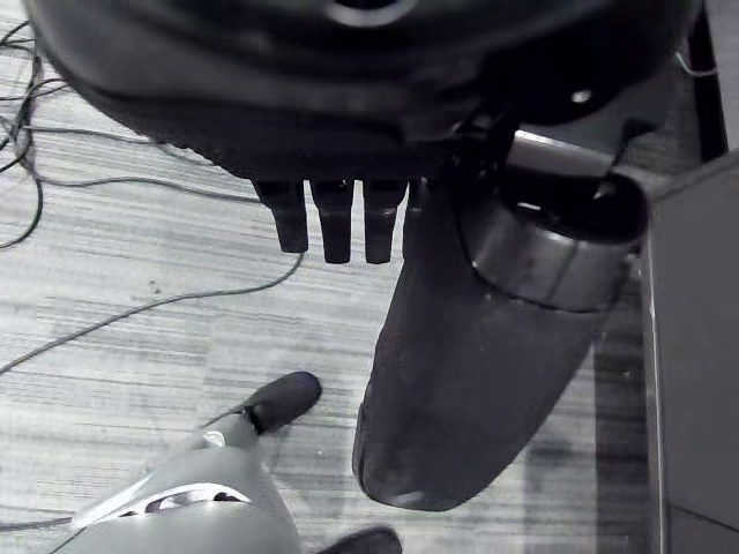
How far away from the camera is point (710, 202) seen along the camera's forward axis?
0.389 metres

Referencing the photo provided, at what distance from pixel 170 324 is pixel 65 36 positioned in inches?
24.39

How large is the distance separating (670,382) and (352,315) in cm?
45.3

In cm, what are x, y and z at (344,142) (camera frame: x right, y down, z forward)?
(-0.7, -2.4, 5.8)

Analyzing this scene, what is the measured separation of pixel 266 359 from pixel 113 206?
0.353 meters

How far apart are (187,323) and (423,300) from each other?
0.601m

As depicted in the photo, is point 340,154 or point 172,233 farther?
point 172,233

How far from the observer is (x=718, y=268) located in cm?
37.4

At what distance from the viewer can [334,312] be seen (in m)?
0.627

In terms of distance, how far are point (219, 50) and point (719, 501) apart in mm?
523

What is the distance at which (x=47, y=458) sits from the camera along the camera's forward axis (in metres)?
0.515

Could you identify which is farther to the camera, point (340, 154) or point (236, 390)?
point (236, 390)

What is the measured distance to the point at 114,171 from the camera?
0.585 m

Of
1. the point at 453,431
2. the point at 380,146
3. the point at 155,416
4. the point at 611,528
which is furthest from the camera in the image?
the point at 611,528

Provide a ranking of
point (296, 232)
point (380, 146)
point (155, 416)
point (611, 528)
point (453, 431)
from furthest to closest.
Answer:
point (611, 528), point (155, 416), point (296, 232), point (453, 431), point (380, 146)

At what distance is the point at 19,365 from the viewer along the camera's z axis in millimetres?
522

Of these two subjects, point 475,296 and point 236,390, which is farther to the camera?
point 236,390

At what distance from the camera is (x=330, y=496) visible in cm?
57.7

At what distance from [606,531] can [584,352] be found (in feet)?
2.733

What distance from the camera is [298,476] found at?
0.571 metres

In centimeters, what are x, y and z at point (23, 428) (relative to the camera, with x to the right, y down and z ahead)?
(-53.8, 20.6, 51.3)

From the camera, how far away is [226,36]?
41 millimetres

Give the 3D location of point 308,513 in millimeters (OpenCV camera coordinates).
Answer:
(-126, 357, 566)
